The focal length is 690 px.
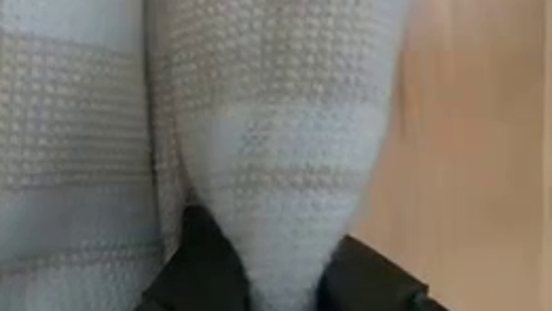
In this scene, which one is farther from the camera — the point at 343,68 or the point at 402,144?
the point at 402,144

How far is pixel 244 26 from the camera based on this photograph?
10.1 cm

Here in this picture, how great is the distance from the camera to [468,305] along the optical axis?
18.9cm

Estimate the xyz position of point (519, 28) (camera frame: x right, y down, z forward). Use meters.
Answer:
(0.068, -0.036, 0.200)

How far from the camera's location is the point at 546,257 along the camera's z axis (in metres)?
0.22

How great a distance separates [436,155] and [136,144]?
0.09 metres

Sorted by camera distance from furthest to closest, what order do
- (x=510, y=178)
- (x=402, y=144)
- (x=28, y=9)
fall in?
(x=510, y=178), (x=402, y=144), (x=28, y=9)

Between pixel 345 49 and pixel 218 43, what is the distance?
1.9cm

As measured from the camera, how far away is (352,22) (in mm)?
101

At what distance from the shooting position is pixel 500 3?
192mm

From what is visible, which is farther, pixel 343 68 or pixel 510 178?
pixel 510 178

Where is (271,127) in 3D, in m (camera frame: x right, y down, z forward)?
(-0.001, -0.004, 0.097)

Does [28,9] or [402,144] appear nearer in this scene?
[28,9]

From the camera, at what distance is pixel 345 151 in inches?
3.81

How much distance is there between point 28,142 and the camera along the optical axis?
0.10 meters

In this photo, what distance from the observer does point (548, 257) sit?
220 mm

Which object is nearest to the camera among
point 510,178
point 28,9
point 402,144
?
point 28,9

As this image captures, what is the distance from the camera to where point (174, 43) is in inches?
4.25

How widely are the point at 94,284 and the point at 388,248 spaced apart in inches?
3.07

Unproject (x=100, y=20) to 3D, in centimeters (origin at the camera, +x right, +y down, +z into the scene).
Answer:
(-2.8, -2.2, 10.6)

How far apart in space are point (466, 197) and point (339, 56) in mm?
98

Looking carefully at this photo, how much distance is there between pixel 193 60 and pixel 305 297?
0.136ft

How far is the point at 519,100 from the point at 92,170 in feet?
0.45
